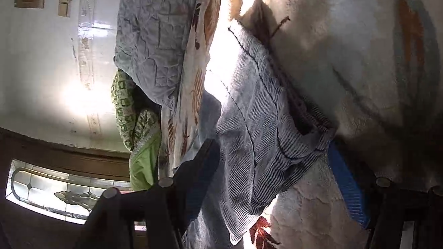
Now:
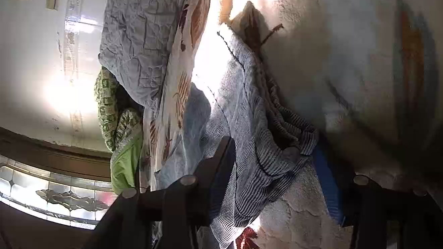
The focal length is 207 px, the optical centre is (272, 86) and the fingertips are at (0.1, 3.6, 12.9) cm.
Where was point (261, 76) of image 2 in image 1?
[276, 67]
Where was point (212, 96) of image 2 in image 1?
[226, 90]
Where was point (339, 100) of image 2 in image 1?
[344, 87]
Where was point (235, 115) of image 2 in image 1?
[251, 106]
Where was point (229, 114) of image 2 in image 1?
[244, 106]
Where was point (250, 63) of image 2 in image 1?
[262, 56]
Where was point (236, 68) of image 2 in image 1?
[247, 61]
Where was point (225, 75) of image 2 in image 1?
[236, 69]
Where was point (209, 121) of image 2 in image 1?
[224, 114]
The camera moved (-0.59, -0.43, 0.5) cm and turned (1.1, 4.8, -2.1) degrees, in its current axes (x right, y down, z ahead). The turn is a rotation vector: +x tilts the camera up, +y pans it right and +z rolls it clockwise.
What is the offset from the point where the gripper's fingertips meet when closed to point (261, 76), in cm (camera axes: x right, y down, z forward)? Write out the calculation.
In image 1: (276, 67)
Lens distortion: small
Corrected for the turn = (276, 67) rotated by (-1.1, -4.8, 2.1) degrees = (259, 71)
Parallax in y = 71 - 76 = -5 px, too small to triangulate
Depth by eye ≈ 14.9 cm
Right of the camera = (x - centre x) · depth / focal length = (261 - 272) · 14.9 / 207 = -0.8 cm
Down from the camera = (y - centre y) · depth / focal length = (76 - 86) · 14.9 / 207 = -0.7 cm
From the fingertips = (right, down, depth) - fingertips = (-0.8, -0.7, 14.9) - (0.1, 3.6, 12.9) = (-0.9, -4.3, 2.0) cm
Would closing now pinch that exact spot? no
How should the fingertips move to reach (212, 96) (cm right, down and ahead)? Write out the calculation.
In image 1: (226, 90)
Lens distortion: small
Corrected for the turn = (226, 90) rotated by (-1.1, -4.8, 2.1) degrees = (207, 92)
Parallax in x = 207 - 212 = -5 px, too small to triangulate
Depth by eye ≈ 20.2 cm
Right of the camera = (x - centre x) · depth / focal length = (212 - 272) · 20.2 / 207 = -5.9 cm
Down from the camera = (y - centre y) · depth / focal length = (96 - 86) · 20.2 / 207 = 1.0 cm
From the fingertips = (right, down, depth) - fingertips = (-5.9, 1.0, 20.2) - (0.1, 3.6, 12.9) = (-6.0, -2.6, 7.3) cm
Would closing now pinch that exact spot? no
